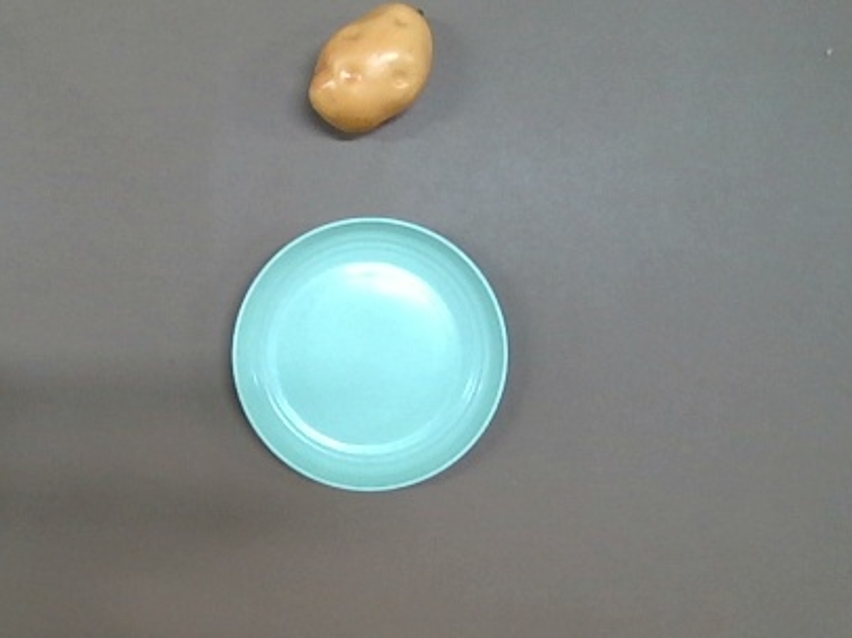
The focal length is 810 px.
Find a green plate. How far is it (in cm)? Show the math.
Position in the image: (370, 341)
Endpoints: (233, 354), (506, 354)
Size in the image = 506 − 233 = 273 px
Real size ≈ 19.8 cm
Depth = focal length × real size ÷ size in the image = 810 × 19.8 ÷ 273 = 58.7 cm
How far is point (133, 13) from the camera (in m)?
0.574
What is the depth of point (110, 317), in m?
0.609
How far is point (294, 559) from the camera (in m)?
0.634
